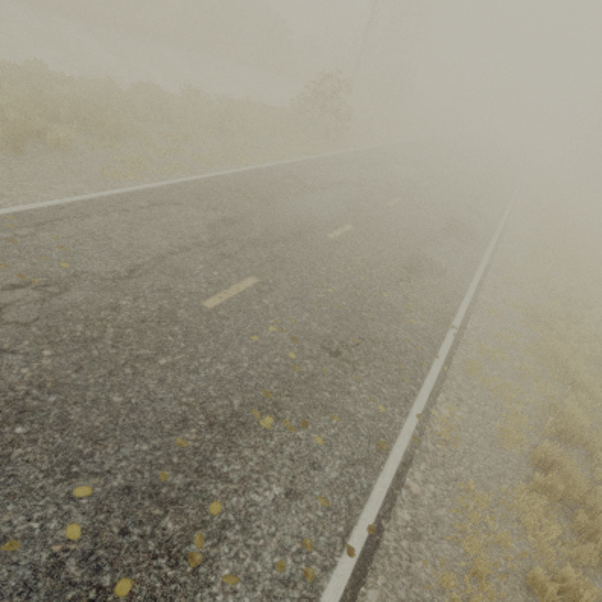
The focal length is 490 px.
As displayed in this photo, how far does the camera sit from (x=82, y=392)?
216 inches

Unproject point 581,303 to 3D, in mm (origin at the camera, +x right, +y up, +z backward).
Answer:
(8720, -94, -14496)

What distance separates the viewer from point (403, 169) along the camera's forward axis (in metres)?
22.2

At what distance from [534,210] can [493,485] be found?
931 inches

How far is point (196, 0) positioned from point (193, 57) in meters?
6.25

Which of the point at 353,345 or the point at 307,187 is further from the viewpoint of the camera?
the point at 307,187

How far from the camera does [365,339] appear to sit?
8.58 meters

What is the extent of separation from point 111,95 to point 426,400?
46.2 feet

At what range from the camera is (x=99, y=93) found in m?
15.8

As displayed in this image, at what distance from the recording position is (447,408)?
7914 mm

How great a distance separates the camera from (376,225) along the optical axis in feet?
46.2

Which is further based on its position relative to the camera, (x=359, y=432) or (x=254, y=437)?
(x=359, y=432)

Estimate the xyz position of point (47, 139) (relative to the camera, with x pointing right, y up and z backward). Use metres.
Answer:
(-5.36, 3.37, -11.51)

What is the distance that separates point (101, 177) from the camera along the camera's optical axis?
11265 millimetres

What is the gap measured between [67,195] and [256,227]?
3.62m

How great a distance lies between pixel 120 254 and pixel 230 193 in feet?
15.3

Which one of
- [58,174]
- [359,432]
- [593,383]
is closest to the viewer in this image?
[359,432]

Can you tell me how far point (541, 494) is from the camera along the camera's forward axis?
683 cm

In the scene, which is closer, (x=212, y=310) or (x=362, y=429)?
(x=362, y=429)

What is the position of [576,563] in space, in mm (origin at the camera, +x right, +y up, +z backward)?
(3670, -3478, -5784)

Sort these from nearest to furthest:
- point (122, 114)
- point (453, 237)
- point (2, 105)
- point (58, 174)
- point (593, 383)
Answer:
point (593, 383) < point (58, 174) < point (2, 105) < point (122, 114) < point (453, 237)

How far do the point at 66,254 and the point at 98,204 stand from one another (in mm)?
2187
